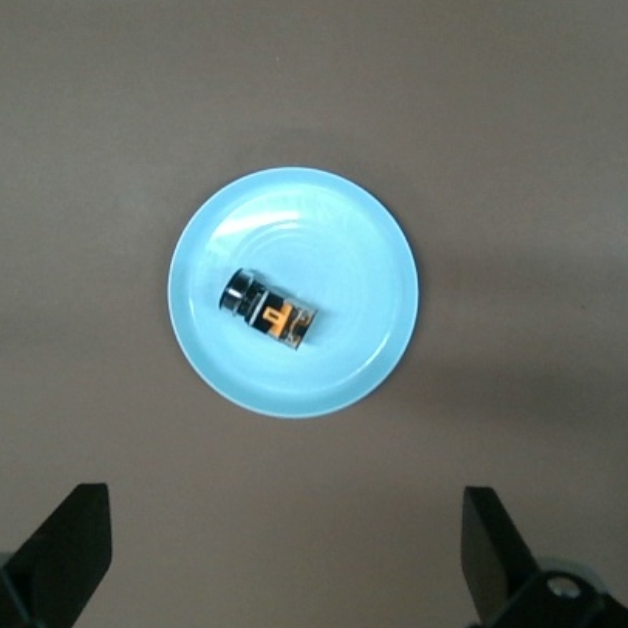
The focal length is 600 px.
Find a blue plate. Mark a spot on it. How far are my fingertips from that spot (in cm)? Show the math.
Where the fingertips would meet: pixel (285, 519), depth ≈ 16.4 cm
Blue plate: pixel (316, 238), depth ≈ 45.2 cm
Forward = object depth - fingertip depth = 45.2 - 16.4 = 28.8 cm
Right of the fingertips ≈ 0.5 cm
Down from the fingertips ≈ -10.3 cm
Total distance = √(forward² + right² + down²) = √(28.8² + 0.5² + (-10.3)²) = 30.6 cm
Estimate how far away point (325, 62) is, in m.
0.444
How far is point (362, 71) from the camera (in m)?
0.443
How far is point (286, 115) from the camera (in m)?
0.449
